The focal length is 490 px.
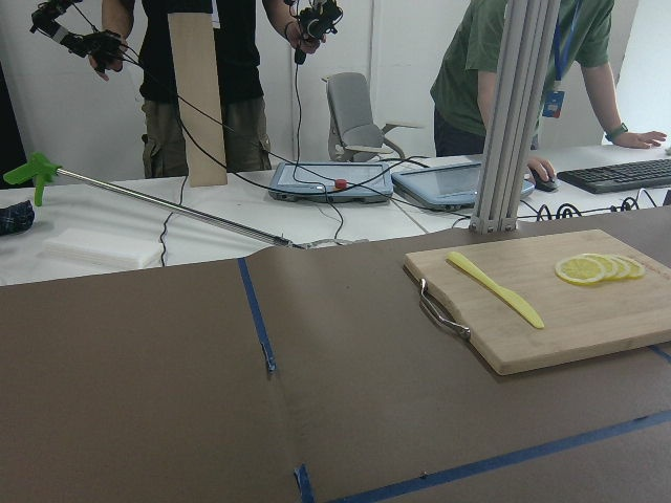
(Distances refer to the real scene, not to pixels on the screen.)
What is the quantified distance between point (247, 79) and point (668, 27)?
6.330ft

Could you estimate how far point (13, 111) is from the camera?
2143 millimetres

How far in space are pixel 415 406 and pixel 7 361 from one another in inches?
15.79

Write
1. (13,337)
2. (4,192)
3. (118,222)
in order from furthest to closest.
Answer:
(4,192)
(118,222)
(13,337)

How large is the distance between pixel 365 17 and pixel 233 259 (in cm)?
212.1

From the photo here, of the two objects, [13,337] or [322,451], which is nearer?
[322,451]

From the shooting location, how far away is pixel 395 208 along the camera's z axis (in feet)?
3.69

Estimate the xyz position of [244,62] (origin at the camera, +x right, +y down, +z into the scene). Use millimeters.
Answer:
(-286, -603, 1529)

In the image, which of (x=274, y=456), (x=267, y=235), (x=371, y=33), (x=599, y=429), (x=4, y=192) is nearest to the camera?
(x=274, y=456)

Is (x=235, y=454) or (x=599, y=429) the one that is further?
(x=599, y=429)

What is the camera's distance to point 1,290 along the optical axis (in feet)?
1.95

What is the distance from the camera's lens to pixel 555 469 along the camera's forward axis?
1.256 ft

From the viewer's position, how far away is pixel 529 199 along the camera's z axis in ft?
3.86

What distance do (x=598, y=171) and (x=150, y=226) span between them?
116.5 cm

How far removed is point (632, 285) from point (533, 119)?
26.1cm

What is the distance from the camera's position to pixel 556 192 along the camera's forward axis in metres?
1.23

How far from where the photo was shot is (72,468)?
1.231ft

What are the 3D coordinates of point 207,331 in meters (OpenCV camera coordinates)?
(-0.140, 0.084, 0.531)

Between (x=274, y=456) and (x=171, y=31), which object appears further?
(x=171, y=31)

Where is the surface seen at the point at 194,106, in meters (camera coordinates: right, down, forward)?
(-0.331, -0.347, 1.141)

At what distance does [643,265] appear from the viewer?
25.40 inches

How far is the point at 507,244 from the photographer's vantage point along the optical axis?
69.6cm

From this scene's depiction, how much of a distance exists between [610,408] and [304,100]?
231.3cm
